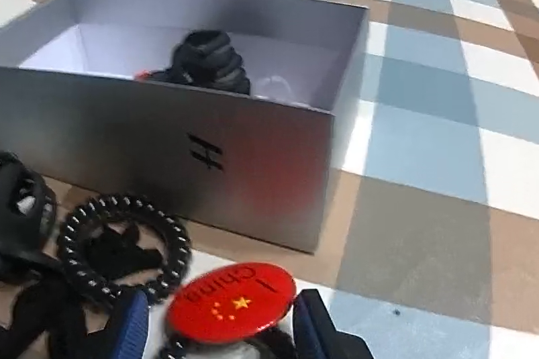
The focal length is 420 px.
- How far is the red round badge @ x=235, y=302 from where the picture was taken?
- 12.5 cm, roughly.
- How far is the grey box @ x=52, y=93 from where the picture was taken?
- 15.2 cm, roughly.
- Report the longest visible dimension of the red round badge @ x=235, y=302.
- Looks like 4.2 cm.
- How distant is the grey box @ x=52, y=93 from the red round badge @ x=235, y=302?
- About 10.6 cm.
